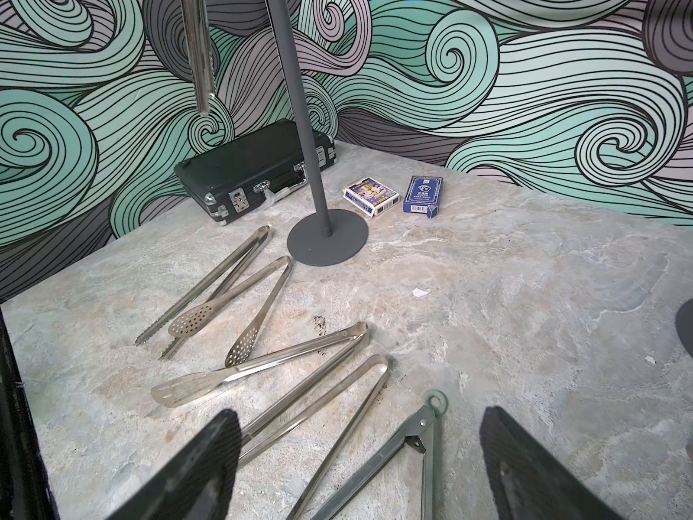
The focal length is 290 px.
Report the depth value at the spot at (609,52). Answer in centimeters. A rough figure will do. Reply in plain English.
The estimated depth of the spot at (609,52) from the camera is 39 centimeters.
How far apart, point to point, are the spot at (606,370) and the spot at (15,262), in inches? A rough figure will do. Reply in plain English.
As the crow flies, the spot at (606,370) to the spot at (15,262) is 36 inches.
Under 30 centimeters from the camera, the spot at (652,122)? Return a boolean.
False
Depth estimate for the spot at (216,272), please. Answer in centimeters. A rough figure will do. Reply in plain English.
In this image, the depth of the spot at (216,272) is roughly 49 centimeters.
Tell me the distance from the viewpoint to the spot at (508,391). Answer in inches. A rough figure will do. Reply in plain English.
Relative to the camera, the spot at (508,391) sits at a depth of 12 inches.
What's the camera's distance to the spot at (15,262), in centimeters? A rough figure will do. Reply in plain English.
The distance between the lens and the spot at (15,262) is 55 centimeters.
